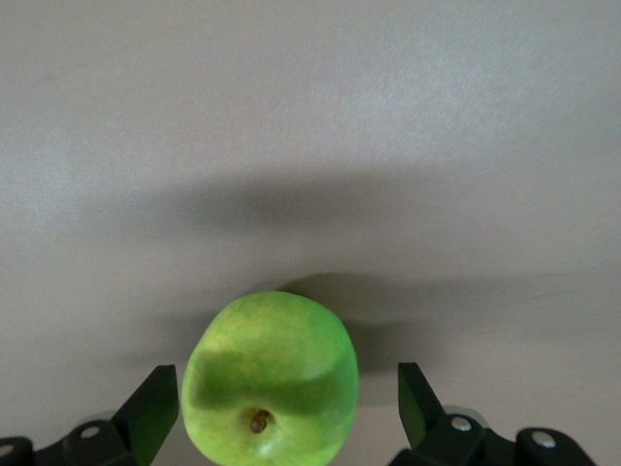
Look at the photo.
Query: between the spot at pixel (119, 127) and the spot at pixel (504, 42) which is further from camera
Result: spot at pixel (119, 127)
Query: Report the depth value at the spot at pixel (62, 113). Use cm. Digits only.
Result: 19.9
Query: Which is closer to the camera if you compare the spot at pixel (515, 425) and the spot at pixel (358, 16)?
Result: spot at pixel (358, 16)
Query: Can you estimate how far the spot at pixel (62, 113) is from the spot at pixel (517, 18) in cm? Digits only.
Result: 22.8
